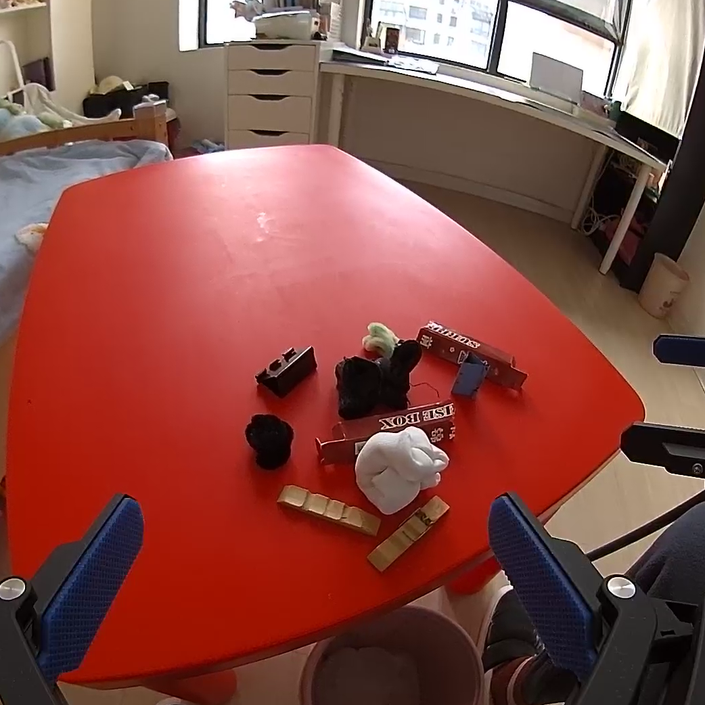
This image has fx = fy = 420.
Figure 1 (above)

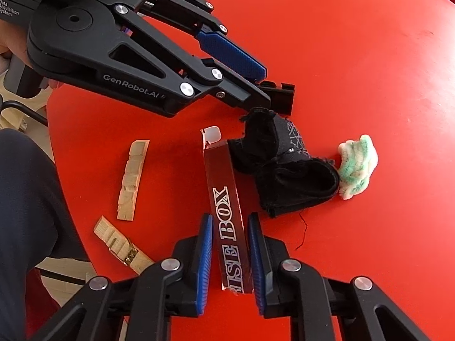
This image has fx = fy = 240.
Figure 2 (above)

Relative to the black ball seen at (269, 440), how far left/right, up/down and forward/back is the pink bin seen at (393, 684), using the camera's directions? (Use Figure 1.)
right: 144 mm; down: 419 mm; forward: 260 mm

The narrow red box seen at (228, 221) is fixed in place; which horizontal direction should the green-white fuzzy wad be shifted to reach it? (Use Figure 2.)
left

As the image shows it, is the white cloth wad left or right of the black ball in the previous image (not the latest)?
right

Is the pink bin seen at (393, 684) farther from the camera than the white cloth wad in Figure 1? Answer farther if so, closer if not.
farther

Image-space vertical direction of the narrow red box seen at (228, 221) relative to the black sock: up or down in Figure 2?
down

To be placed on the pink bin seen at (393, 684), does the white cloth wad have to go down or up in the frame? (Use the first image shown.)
down

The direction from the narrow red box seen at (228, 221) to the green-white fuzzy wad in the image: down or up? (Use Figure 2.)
up

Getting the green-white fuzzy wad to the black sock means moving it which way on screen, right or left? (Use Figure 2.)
left

